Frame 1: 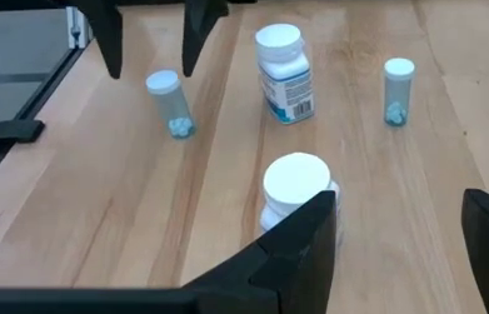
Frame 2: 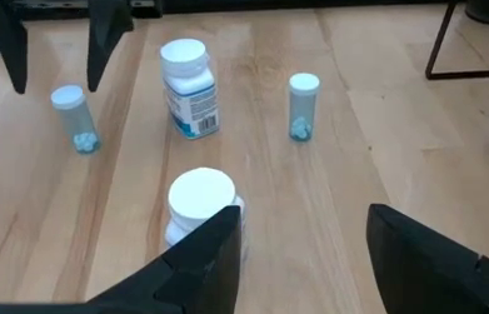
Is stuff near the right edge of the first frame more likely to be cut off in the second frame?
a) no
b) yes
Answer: a
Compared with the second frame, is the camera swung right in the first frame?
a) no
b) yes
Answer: a
